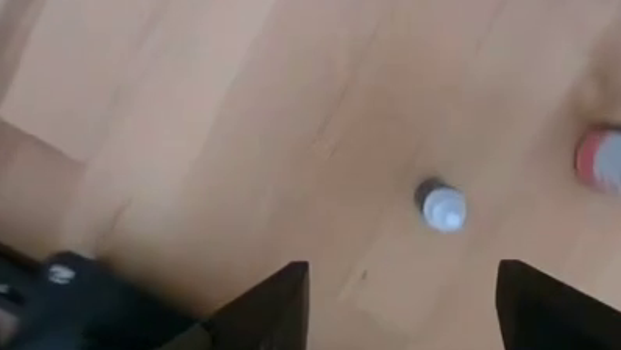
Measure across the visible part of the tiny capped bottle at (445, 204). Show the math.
Real span ~ 2.2 cm
Endpoints: (417, 204), (465, 204)
Apparent span = 465 - 417 = 48 px
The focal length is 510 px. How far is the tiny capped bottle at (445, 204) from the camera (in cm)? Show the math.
Distance = focal length * real span / apparent span = 510 * 2.2 / 48 = 23.4 cm
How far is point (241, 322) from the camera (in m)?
0.074
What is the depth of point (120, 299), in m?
0.241
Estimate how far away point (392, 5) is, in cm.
23.8
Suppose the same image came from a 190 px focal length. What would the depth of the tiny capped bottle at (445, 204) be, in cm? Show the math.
Distance = focal length * real span / apparent span = 190 * 2.2 / 48 = 8.7 cm
